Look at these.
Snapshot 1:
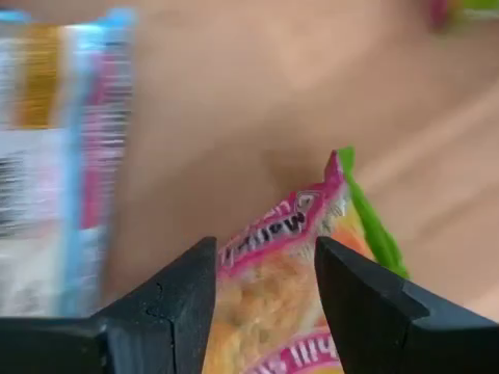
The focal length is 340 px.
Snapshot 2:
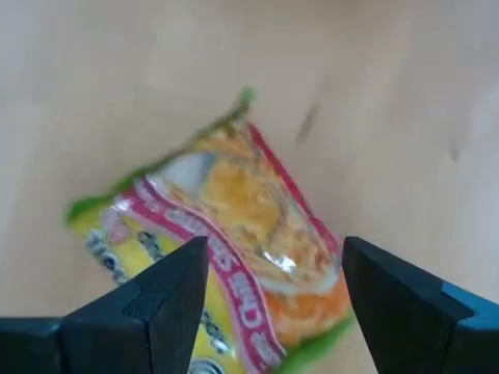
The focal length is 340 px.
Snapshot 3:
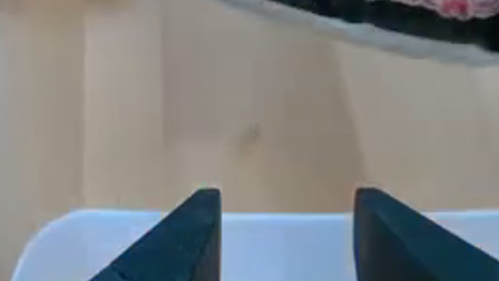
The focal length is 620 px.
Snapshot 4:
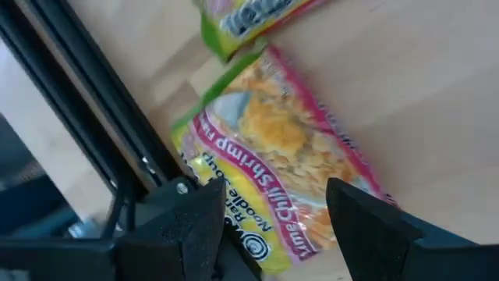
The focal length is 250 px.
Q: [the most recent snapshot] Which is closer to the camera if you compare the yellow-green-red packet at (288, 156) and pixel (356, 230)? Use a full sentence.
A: Looking at the yellow-green-red packet at (288, 156) and pixel (356, 230), the camera sits closer to pixel (356, 230).
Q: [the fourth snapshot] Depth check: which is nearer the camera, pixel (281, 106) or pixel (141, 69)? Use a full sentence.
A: Of pixel (281, 106) and pixel (141, 69), nearest the camera position is pixel (281, 106).
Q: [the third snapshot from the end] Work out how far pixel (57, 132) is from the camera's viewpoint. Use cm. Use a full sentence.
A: The scene depth at pixel (57, 132) is 18.2 centimeters.
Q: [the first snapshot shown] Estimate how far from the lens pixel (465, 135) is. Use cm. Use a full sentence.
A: The distance from the camera to pixel (465, 135) is 16.2 centimeters.
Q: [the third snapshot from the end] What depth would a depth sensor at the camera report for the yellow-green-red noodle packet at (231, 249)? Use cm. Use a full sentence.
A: The yellow-green-red noodle packet at (231, 249) appears at a camera distance of 15.3 centimeters.
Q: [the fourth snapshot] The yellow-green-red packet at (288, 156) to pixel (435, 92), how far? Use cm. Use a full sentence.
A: From the yellow-green-red packet at (288, 156) to pixel (435, 92) it is 8.5 centimeters.
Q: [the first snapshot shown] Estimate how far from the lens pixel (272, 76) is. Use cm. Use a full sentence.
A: The estimated depth of pixel (272, 76) from the camera is 14.4 centimeters.
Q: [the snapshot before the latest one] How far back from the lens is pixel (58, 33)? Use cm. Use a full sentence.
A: The estimated depth of pixel (58, 33) from the camera is 37.1 centimeters.
